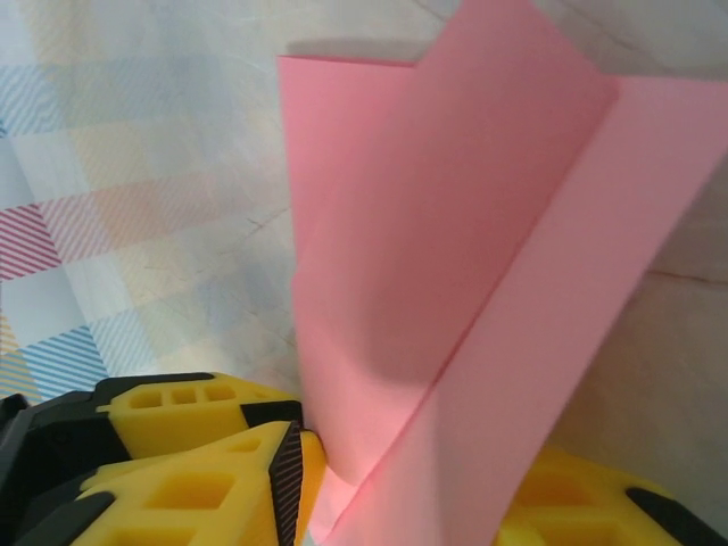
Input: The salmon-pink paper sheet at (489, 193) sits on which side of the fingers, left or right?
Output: Right
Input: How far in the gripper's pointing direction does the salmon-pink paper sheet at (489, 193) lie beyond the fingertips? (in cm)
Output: 0.6 cm
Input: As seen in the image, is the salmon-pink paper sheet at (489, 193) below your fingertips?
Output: No
